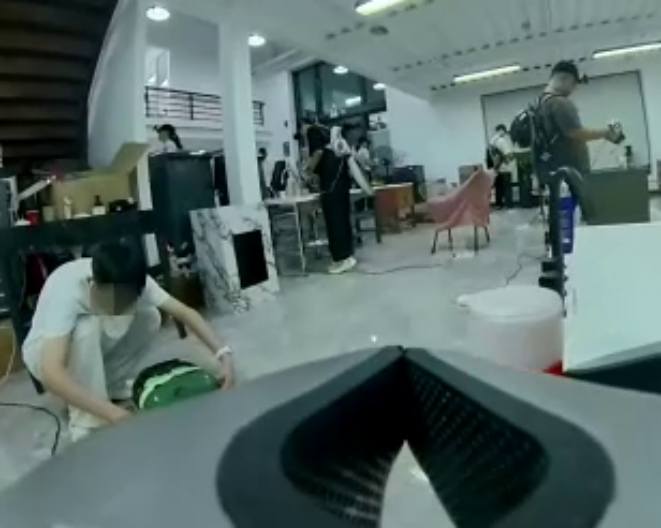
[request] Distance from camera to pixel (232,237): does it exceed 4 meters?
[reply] no
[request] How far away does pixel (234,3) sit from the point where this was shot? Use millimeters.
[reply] 2463 millimeters
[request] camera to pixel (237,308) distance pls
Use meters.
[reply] 2.399 meters
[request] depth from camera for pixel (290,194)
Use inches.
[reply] 130.6 inches
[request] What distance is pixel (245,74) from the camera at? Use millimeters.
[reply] 2728 millimeters
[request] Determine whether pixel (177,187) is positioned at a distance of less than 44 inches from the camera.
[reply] no
